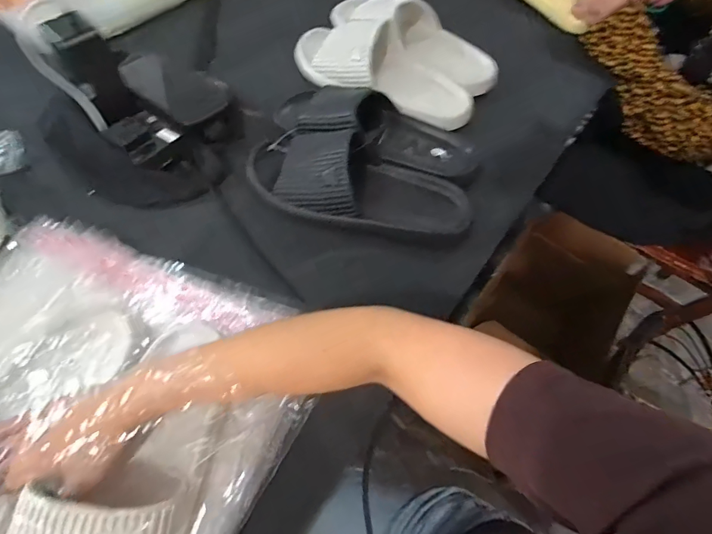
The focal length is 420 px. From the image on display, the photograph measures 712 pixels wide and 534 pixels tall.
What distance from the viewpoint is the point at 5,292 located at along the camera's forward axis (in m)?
0.395

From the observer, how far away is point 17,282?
0.401 meters

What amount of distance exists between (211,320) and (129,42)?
520 millimetres

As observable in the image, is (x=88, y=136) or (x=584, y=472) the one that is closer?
(x=584, y=472)

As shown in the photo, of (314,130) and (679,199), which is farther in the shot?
(679,199)

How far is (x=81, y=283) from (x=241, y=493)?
248mm

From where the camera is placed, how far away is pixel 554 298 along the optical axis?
49.79 inches

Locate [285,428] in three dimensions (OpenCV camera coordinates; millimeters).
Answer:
(-64, 148, 385)

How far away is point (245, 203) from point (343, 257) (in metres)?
0.139

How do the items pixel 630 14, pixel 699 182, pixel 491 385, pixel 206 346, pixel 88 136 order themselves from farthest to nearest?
pixel 699 182, pixel 630 14, pixel 88 136, pixel 206 346, pixel 491 385

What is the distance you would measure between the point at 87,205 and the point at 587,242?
1111mm

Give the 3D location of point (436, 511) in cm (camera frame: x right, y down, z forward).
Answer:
(10.7, 32.4, 55.8)

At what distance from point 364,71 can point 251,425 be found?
0.489 m

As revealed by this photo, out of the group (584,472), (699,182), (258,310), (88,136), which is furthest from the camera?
(699,182)

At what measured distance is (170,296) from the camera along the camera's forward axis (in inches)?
16.98

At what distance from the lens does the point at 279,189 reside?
19.96 inches

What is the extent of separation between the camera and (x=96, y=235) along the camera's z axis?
44.7 cm

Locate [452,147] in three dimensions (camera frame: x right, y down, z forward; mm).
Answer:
(132, -163, 572)

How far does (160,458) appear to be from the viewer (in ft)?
1.106

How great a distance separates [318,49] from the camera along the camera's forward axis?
0.644 meters

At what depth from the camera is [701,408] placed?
1.274 metres

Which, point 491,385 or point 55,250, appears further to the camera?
point 55,250

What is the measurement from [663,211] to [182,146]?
3.271 ft
